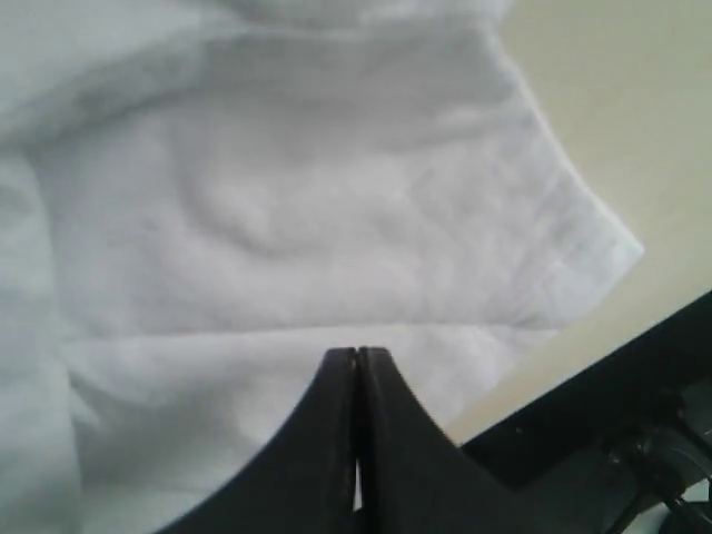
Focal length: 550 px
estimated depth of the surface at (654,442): 32.0 cm
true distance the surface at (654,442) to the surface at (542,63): 28.0 cm
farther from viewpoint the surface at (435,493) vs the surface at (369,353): the surface at (369,353)
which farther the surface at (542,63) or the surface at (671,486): the surface at (671,486)
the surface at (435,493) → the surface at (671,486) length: 35.8 cm
